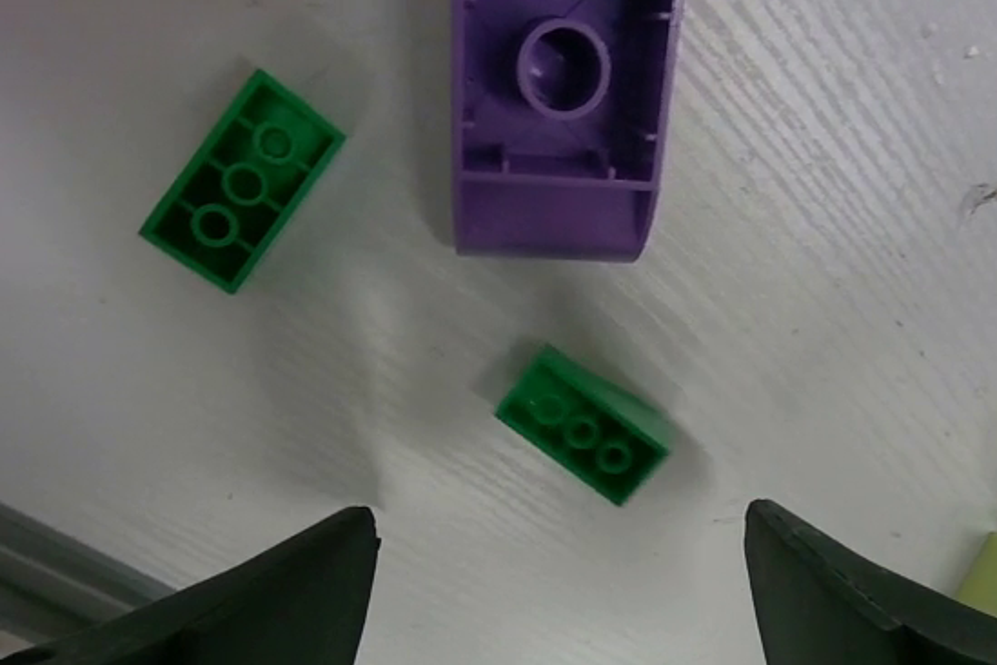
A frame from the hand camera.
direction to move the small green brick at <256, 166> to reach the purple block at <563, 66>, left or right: right
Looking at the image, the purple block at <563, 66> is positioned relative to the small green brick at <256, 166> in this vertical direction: up.
